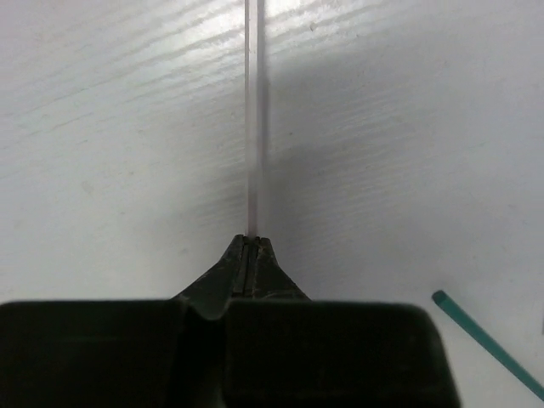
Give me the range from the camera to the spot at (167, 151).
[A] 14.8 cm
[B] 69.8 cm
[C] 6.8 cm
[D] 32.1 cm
A
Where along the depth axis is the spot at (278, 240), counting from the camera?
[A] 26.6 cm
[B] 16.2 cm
B
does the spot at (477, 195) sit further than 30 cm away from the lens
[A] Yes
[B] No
B
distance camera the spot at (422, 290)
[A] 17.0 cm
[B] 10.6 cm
A
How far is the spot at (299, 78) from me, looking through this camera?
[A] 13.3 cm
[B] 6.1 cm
A
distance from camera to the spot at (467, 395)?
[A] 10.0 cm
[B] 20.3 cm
B
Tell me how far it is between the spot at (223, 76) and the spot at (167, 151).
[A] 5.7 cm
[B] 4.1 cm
B
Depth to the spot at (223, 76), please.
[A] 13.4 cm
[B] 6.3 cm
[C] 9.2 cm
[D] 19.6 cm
A
